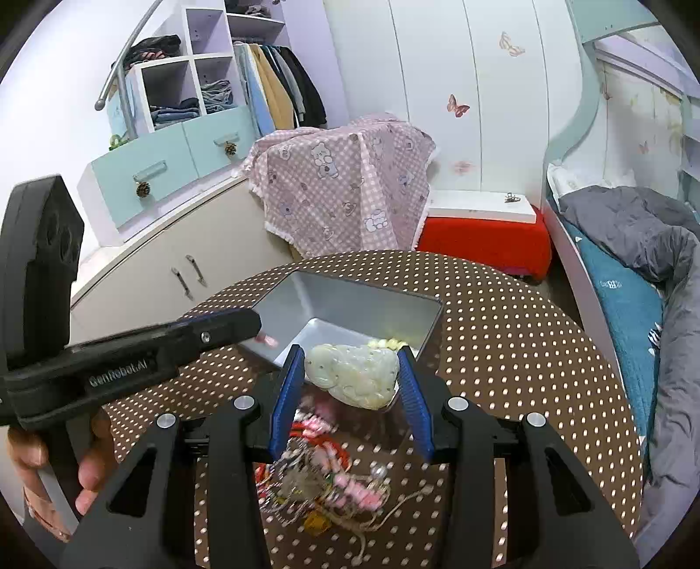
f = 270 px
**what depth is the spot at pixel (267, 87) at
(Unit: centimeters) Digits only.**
91.4

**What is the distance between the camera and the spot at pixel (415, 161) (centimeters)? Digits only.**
111.9

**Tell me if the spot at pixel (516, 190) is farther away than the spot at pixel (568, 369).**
yes

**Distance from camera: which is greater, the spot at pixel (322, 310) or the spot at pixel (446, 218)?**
spot at pixel (446, 218)

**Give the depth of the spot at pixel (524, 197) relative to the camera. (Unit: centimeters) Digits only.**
116.0

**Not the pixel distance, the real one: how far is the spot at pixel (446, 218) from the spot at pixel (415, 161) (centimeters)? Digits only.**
30.3

